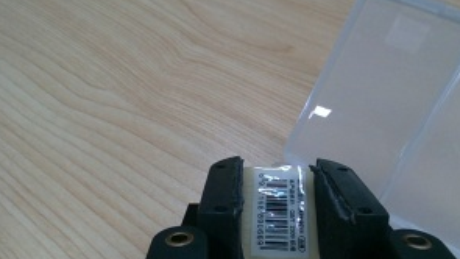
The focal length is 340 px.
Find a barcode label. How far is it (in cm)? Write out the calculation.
Pixel: (279, 242)
Endpoints: (254, 212), (304, 212)
Size in pixels = 304 - 254 = 50 px
Physical size ≈ 1.4 cm
Depth = focal length * physical size / size in pixels = 340 * 1.4 / 50 = 9.5 cm
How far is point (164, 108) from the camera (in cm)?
18.6
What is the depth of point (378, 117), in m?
0.128
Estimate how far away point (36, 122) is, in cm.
18.2
